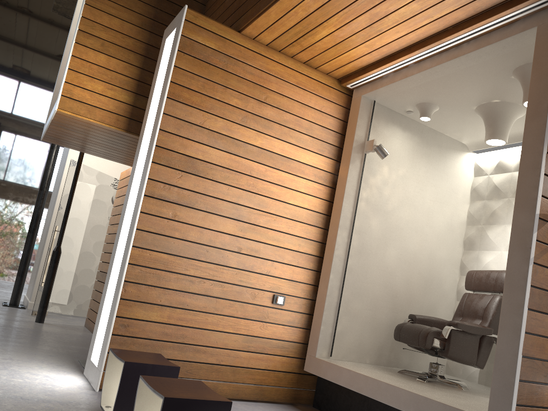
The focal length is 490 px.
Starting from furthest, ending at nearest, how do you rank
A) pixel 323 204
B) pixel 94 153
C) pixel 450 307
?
pixel 94 153
pixel 450 307
pixel 323 204

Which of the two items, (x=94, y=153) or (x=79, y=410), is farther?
(x=94, y=153)

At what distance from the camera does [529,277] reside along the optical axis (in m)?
2.81

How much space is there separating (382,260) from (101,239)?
16.5ft

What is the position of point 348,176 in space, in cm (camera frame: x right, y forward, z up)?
(69, 457, 27)

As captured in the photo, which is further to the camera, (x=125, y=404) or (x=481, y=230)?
(x=481, y=230)

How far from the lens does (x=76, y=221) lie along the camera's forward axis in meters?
7.45

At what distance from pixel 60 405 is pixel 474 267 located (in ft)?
13.3

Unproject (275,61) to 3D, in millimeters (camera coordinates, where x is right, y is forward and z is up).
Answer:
(13, 4491, 1288)

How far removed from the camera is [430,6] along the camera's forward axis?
348cm

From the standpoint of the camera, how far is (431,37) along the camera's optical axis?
3.82m

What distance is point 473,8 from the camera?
3.39m

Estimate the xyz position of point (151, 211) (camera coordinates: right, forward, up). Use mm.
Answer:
(-950, 3817, -46)

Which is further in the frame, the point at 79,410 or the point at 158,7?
the point at 158,7

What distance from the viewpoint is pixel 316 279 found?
4540mm

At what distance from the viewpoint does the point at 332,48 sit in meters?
4.27

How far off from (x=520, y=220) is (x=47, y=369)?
365 centimetres

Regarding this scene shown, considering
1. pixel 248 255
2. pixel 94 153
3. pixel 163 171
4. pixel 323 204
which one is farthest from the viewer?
pixel 94 153

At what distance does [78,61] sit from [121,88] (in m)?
0.45

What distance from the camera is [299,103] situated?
4.57 m

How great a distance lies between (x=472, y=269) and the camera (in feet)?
16.8

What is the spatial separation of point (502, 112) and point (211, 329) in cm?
311

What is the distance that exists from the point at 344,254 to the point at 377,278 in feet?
1.49
